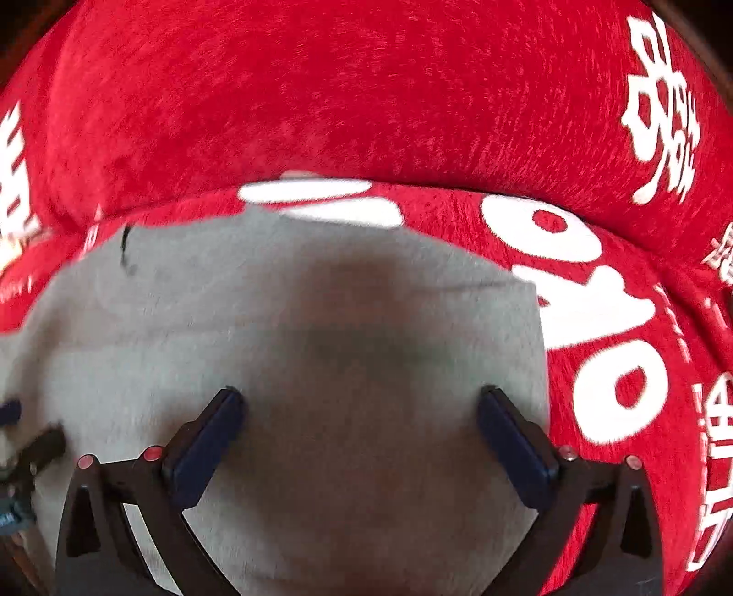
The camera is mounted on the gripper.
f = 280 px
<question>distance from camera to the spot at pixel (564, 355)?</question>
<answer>Somewhere near 11.7 cm.</answer>
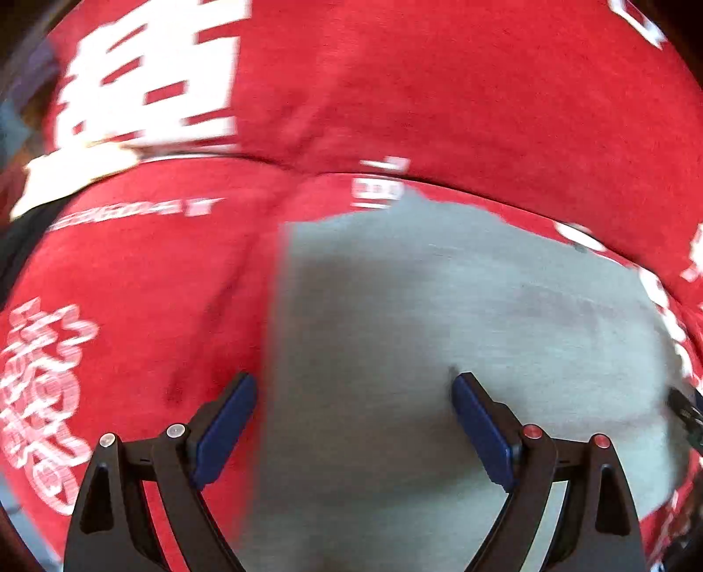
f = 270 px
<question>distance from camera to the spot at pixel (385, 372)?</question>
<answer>Somewhere near 13.4 cm.</answer>
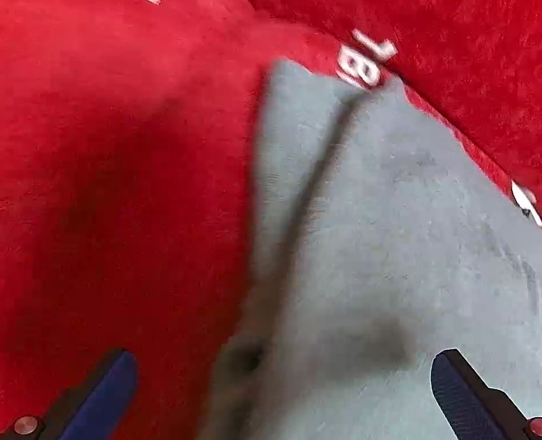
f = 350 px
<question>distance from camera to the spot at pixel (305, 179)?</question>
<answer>Somewhere near 15.5 cm.</answer>
